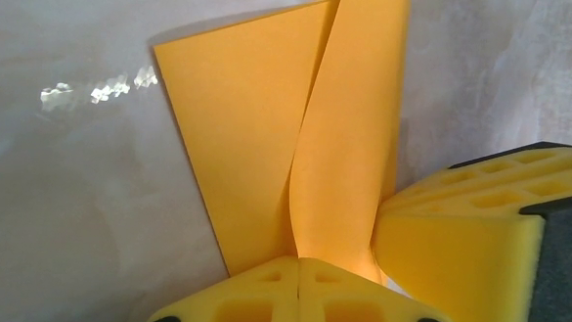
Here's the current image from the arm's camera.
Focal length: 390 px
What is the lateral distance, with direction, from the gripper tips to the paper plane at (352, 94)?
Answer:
That's 1.4 cm to the right.
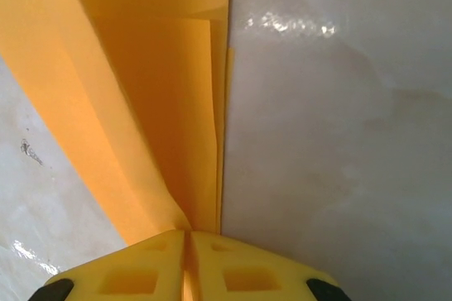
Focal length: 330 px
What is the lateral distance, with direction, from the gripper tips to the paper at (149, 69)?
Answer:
That's 1.1 cm to the left.
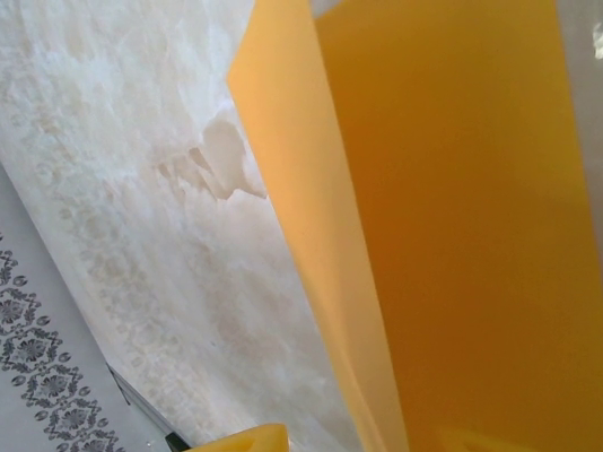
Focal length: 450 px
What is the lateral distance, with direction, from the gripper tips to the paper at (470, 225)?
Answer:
That's 2.2 cm to the right.
